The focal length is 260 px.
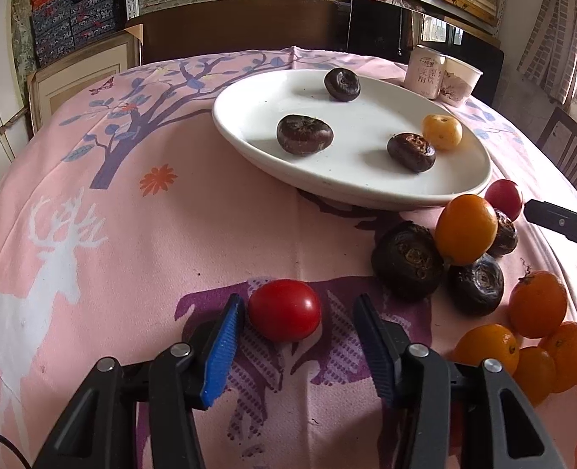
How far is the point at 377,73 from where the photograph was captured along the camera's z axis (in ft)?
1.347

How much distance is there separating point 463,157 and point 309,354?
0.731 feet

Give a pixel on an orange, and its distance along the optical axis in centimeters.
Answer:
(465, 228), 10.9 centimeters

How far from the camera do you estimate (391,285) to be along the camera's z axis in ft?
0.423

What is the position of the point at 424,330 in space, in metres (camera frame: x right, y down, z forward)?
(0.073, 0.052, 0.122)

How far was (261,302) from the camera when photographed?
106 mm

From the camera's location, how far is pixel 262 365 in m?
0.109

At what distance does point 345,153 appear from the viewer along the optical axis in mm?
203

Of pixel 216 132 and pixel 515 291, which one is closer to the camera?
pixel 515 291

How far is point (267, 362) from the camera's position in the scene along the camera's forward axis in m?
0.110

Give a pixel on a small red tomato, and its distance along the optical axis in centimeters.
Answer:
(284, 310), 10.3 centimeters

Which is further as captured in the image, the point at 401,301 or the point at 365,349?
the point at 401,301

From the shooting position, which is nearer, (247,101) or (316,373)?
(316,373)

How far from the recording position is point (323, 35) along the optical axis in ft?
2.866

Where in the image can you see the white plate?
(259, 143)

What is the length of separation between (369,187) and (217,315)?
0.328 ft

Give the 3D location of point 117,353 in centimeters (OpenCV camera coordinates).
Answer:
(-8.9, 6.0, 10.3)

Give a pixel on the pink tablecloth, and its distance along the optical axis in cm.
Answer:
(131, 233), 15.1 cm

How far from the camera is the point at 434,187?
0.181m

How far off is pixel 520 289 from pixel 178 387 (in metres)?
0.183

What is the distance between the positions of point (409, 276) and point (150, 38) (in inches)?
48.10
